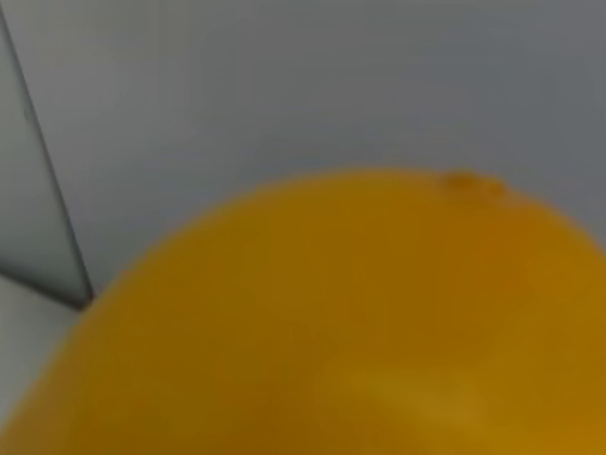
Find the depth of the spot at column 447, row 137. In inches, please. 10.4
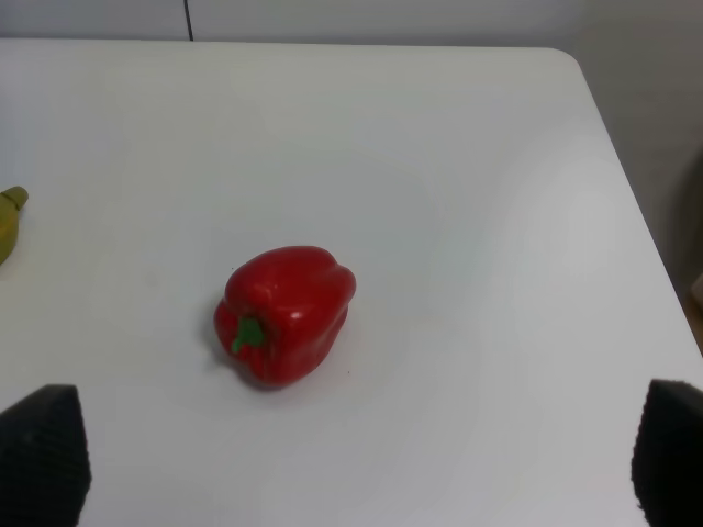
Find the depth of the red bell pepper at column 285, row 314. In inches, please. 14.6
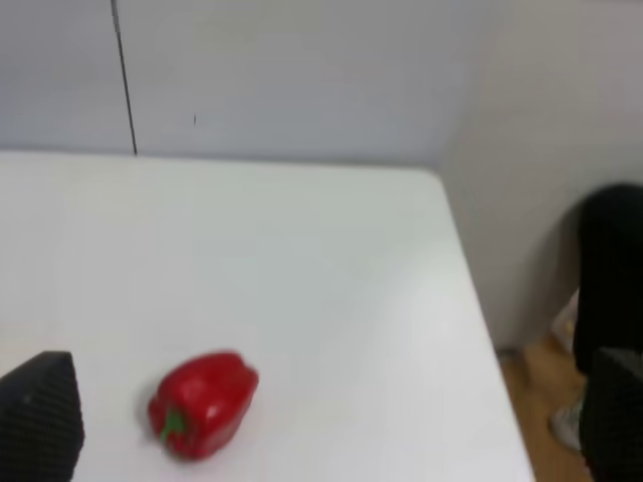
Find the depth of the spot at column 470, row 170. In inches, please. 33.4
